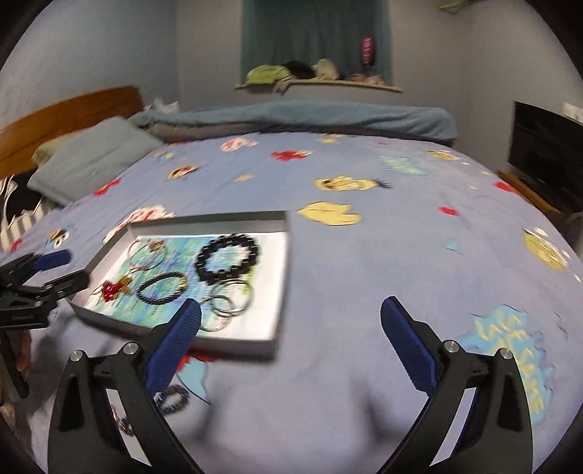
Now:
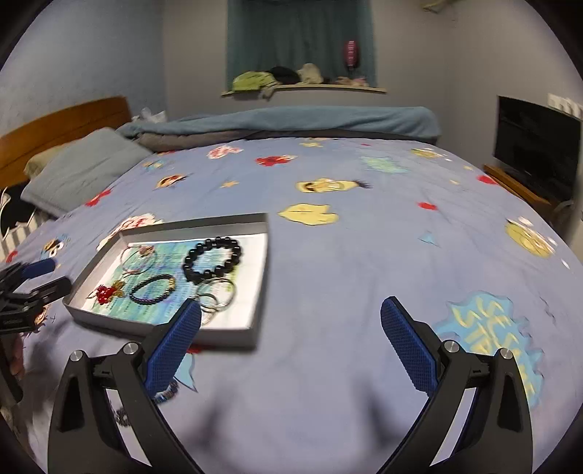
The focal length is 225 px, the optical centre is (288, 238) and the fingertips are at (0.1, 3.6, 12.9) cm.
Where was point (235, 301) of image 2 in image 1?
[252, 306]
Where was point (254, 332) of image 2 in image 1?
[273, 342]
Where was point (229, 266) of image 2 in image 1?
[245, 266]
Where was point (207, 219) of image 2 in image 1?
[221, 214]
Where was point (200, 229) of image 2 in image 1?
[214, 224]
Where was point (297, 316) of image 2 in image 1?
[320, 327]
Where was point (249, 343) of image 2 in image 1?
[267, 353]
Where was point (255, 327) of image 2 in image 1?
[275, 338]
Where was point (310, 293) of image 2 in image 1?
[334, 301]
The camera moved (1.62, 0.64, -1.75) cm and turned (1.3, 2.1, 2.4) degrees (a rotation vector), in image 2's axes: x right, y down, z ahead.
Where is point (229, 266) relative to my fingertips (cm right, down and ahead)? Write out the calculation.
Match in image 1: (245, 266)
Lens distortion: small
Without the rotation = (245, 266) rotated by (-1.3, -2.1, -2.4) degrees = (238, 273)
Parallax in x = 238 - 229 = 9 px, too small to triangulate
Depth: about 27.1 cm
Right of the camera: about -7.4 cm
Down from the camera: about 3.4 cm
From the fingertips = (right, down, depth) - fingertips = (-7.4, 3.4, 27.1) - (0.1, 3.6, 12.9) = (-7.5, -0.2, 14.2) cm
Is that point where the fingertips would close? no
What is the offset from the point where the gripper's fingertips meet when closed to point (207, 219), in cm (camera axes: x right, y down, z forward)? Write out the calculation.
Match in image 1: (221, 214)
Lens distortion: small
Without the rotation = (221, 214) rotated by (-1.3, -2.1, -2.4) degrees = (211, 222)
Parallax in x = 211 - 207 = 4 px, too small to triangulate
Depth: about 32.6 cm
Right of the camera: about -12.4 cm
Down from the camera: about -2.9 cm
From the fingertips = (right, down, depth) - fingertips = (-12.4, -2.9, 32.6) - (0.1, 3.6, 12.9) = (-12.5, -6.5, 19.7) cm
Is that point where the fingertips would close? no
